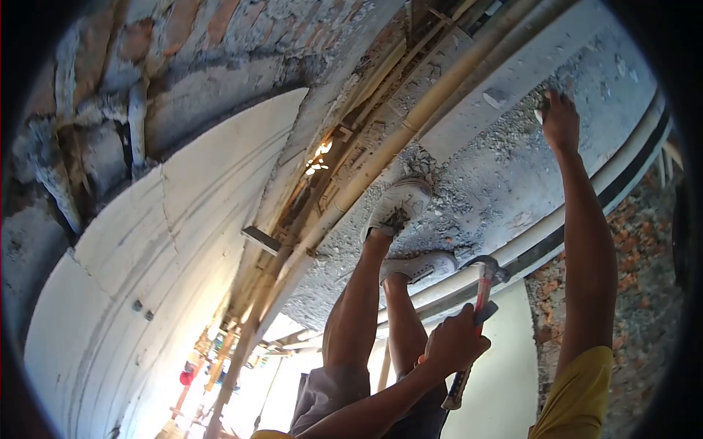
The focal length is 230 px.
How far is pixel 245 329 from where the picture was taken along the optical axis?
854 mm

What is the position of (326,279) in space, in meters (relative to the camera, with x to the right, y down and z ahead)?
(-0.082, 0.179, 0.922)

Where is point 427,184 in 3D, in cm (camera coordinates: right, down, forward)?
(17.9, -11.4, 47.0)

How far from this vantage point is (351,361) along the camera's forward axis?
13.41 inches

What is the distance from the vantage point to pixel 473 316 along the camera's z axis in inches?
11.63

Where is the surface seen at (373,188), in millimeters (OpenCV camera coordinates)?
(70, -122, 569)

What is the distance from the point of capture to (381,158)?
1.935ft

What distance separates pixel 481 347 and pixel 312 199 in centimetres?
144.9

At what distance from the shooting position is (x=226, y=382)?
2.299 ft

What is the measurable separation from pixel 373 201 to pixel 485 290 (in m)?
0.37

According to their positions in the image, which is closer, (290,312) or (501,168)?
(501,168)

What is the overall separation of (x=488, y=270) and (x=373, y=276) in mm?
250

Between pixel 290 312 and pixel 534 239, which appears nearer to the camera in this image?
pixel 534 239

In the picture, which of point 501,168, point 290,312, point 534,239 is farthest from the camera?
point 290,312

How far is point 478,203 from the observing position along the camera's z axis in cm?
48.9

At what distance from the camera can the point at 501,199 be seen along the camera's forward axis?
45.7 cm

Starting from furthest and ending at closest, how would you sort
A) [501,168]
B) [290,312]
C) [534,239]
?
1. [290,312]
2. [534,239]
3. [501,168]

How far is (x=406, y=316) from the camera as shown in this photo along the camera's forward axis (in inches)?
21.50

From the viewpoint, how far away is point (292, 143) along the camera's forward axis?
1.20 m

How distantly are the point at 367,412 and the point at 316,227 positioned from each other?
73.6 centimetres

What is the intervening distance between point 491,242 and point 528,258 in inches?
10.09

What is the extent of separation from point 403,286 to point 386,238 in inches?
7.08
